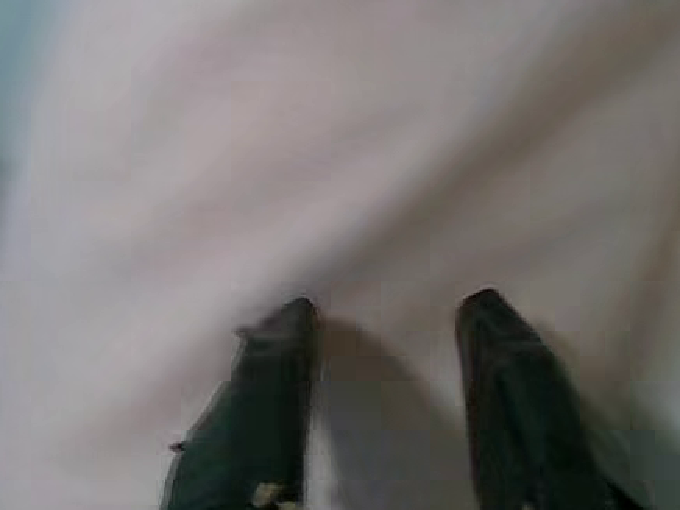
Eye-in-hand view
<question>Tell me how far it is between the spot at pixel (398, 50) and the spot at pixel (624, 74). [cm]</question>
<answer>3.9 cm or so.</answer>
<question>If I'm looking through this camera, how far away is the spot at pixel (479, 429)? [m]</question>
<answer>0.094 m from the camera.</answer>
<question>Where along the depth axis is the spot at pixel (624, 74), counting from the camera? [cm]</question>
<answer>11.0 cm or so.</answer>
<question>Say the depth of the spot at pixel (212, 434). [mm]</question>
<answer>I'd say 78 mm.</answer>
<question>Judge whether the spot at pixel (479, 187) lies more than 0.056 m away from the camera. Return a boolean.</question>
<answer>true</answer>
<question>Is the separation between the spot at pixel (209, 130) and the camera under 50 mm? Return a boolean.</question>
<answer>false</answer>
